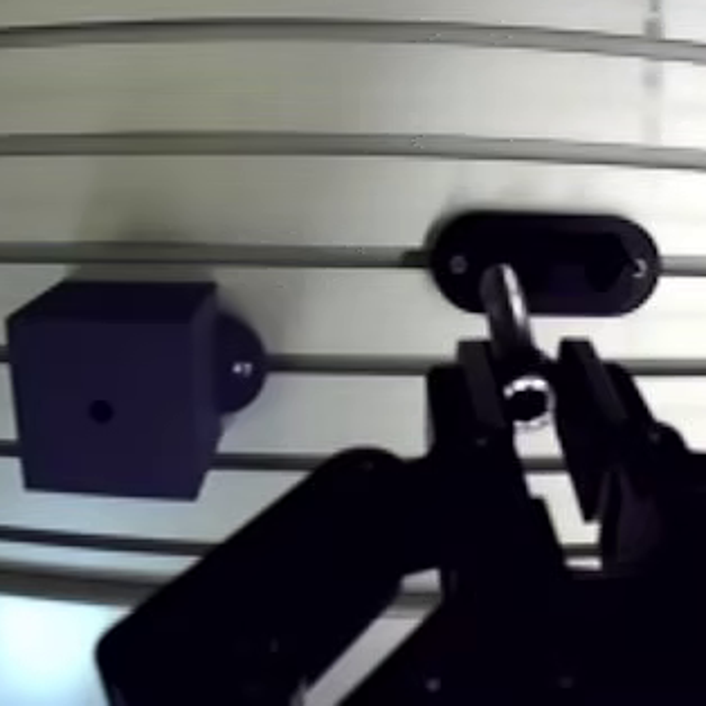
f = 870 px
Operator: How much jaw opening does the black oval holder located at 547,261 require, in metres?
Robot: 0.04 metres
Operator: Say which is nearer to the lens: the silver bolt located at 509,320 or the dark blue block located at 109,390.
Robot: the silver bolt
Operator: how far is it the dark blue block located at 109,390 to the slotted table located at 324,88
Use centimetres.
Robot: 16 centimetres
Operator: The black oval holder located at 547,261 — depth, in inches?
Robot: 15 inches
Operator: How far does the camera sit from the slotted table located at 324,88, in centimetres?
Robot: 37 centimetres
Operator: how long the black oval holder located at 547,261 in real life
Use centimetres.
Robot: 11 centimetres
